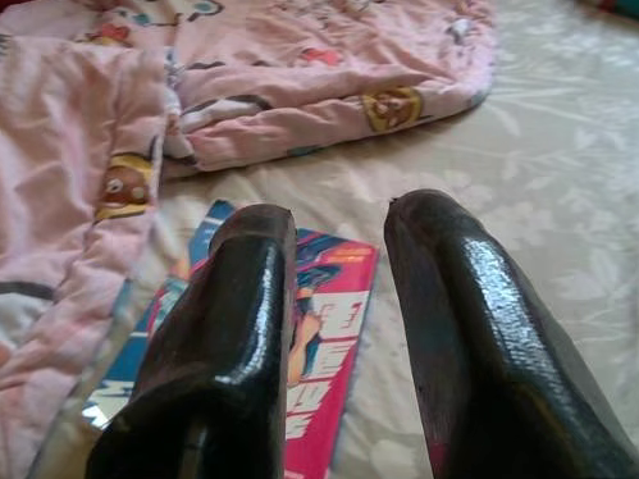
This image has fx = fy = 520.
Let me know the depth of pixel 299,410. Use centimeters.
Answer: around 32.0 cm
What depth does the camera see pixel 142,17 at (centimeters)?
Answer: around 74.5 cm
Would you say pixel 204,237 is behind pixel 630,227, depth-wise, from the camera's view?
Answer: no
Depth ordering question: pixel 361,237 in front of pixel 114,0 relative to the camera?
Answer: yes
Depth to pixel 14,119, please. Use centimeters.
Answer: around 44.5 cm
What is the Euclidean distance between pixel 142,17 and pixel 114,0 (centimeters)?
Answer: around 9.7 cm
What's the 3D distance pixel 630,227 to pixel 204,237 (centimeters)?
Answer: around 40.0 cm
